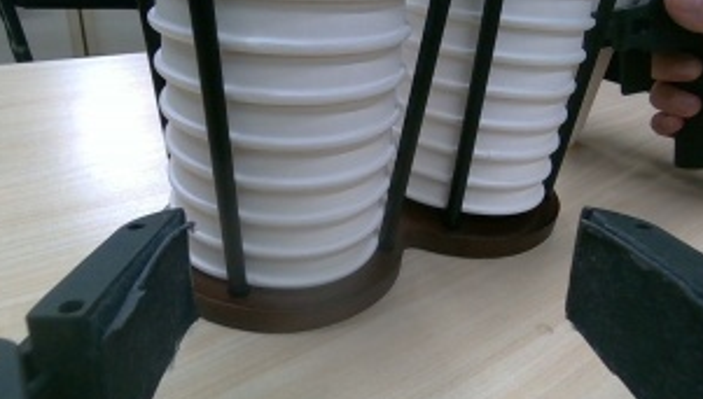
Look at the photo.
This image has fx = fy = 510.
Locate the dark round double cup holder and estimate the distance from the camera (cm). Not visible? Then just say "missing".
302,297, 18.4 centimeters
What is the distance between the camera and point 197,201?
17.4 centimeters
